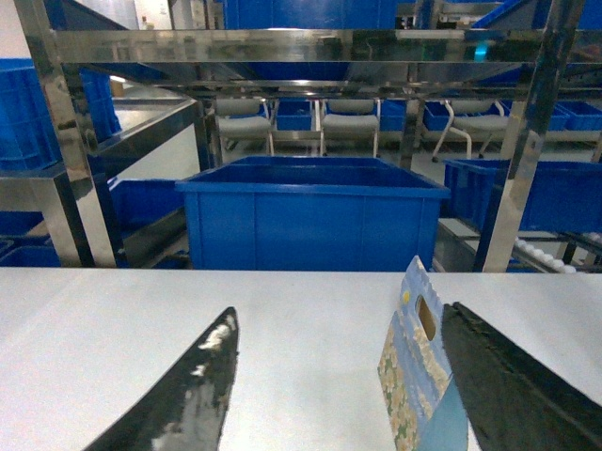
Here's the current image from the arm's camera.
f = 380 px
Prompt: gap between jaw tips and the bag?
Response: 0.246 m.

